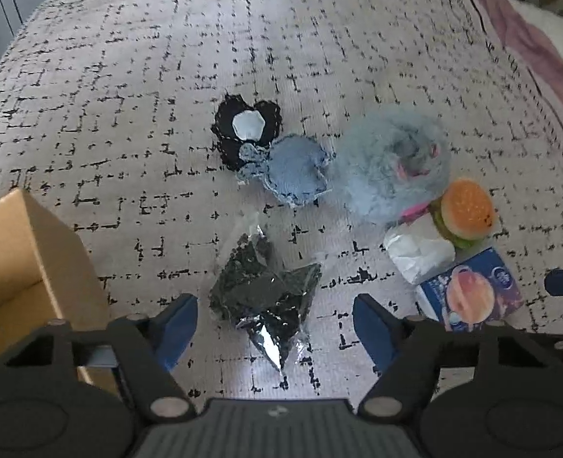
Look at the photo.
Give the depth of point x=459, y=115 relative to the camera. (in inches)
13.2 in
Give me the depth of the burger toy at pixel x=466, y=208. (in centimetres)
24.5 cm
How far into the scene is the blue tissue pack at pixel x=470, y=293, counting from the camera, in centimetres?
22.1 cm
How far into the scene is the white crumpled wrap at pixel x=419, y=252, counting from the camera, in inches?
9.2 in
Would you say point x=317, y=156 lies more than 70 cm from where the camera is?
no
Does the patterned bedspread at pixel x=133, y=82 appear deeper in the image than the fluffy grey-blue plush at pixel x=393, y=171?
yes
